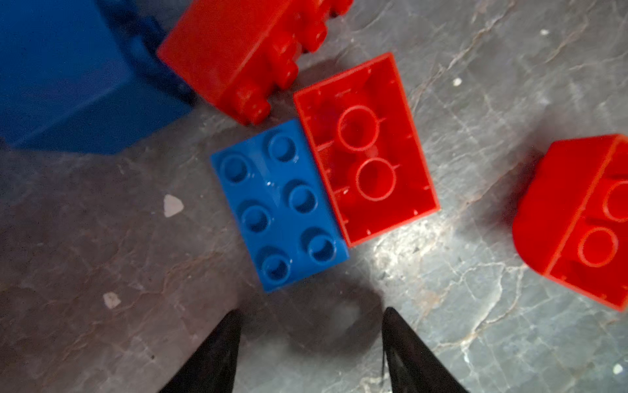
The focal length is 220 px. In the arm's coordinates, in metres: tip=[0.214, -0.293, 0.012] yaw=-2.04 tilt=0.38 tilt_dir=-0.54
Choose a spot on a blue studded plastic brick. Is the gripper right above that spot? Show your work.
Blue studded plastic brick: pixel (267, 171)
Going straight down, the gripper lands at: (311, 314)
Offset right in the image ≈ -0.016 m
Offset up in the image ≈ 0.059 m
Image right, in the arm's axes = (cos(yaw), sin(yaw)) = (cos(-2.04), sin(-2.04)) = (-0.452, -0.892)
Image up, in the arm's axes = (-sin(yaw), cos(yaw)) = (0.892, -0.452)
Move = offset right × image right + offset up × image up = -0.016 × (-0.452, -0.892) + 0.059 × (0.892, -0.452) = (0.060, -0.012) m
New position = tip + move = (0.214, -0.293) + (0.060, -0.012) = (0.274, -0.305) m
Distance to move = √(0.060² + (-0.012)²) = 0.061 m
Lined up (within 0.02 m)? 0.061 ≥ 0.02, so no
